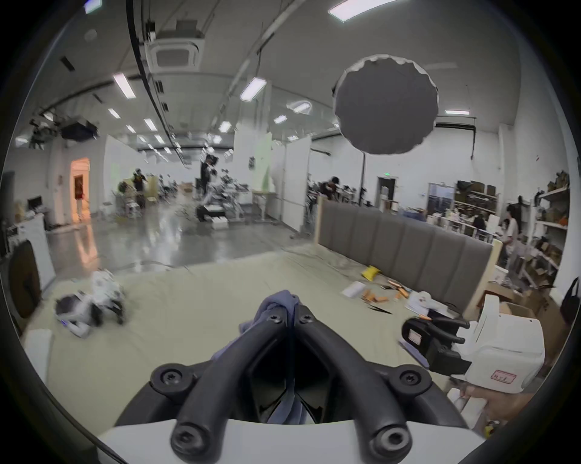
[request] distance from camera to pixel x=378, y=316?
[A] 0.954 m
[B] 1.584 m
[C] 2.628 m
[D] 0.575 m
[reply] [D]
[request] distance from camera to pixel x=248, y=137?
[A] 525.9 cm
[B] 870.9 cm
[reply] [A]
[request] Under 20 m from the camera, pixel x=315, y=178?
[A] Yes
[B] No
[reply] [A]
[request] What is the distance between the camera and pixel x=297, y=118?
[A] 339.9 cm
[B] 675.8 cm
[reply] [B]
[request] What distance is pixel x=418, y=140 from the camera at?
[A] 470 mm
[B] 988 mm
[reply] [B]
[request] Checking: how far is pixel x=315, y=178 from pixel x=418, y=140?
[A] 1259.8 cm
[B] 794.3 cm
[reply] [B]
